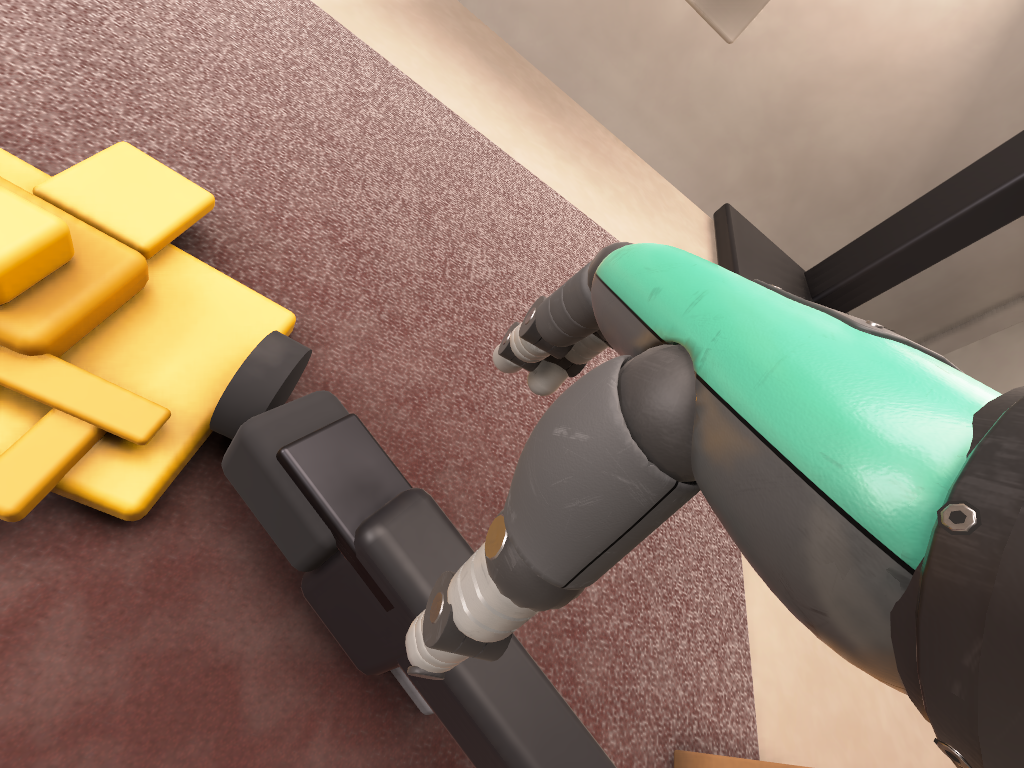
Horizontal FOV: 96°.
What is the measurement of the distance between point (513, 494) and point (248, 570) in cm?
30.1

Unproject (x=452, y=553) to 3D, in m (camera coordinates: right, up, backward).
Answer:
(-0.037, -0.105, -0.286)

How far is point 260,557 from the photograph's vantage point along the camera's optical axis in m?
0.337

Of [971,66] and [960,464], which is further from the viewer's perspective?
[971,66]

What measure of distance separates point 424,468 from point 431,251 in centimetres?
29.0

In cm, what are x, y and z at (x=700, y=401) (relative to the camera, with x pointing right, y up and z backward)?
(3.5, -0.3, -8.6)

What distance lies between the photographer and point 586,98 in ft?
5.843

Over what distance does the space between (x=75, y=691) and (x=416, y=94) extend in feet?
2.641

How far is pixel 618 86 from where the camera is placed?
1.727 meters

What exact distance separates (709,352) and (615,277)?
0.170 ft

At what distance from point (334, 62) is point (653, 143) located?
1517mm

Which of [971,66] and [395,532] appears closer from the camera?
[395,532]

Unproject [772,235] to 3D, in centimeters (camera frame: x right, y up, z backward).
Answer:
(112.6, 64.2, -199.7)

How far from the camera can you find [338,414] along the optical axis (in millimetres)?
320

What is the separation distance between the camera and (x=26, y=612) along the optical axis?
0.868ft

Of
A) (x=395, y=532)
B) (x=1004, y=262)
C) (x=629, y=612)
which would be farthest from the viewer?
(x=1004, y=262)

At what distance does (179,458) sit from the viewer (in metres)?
0.317

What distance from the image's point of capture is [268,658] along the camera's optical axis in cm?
31.2

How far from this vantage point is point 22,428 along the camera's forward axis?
279 millimetres

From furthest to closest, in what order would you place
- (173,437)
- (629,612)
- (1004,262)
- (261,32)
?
1. (1004,262)
2. (261,32)
3. (629,612)
4. (173,437)

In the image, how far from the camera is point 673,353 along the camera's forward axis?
0.320 feet

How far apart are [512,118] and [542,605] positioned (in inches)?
38.15

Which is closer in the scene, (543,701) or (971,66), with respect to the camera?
(543,701)
